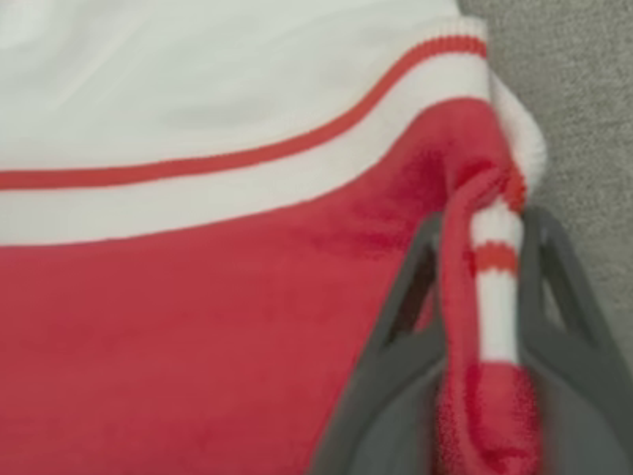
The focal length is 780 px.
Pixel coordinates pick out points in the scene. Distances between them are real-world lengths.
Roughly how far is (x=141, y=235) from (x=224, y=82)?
0.034 meters

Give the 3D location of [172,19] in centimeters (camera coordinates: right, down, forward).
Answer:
(-3.1, -4.9, 17.8)

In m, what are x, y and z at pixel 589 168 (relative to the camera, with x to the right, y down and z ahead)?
(0.049, -0.012, 0.133)

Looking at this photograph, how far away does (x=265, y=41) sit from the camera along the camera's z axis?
0.161 meters

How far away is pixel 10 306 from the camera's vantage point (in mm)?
153

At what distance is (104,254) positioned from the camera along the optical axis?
0.153 m

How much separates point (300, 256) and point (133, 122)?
54 millimetres

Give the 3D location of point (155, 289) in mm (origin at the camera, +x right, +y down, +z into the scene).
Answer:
(-27, 9, 143)

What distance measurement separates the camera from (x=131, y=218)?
0.155 m

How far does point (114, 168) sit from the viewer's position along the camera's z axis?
16.2 cm

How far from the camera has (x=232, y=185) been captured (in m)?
0.148

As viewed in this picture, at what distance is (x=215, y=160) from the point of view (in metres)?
0.152

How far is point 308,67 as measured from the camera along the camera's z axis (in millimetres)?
150

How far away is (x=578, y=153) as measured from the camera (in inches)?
5.34
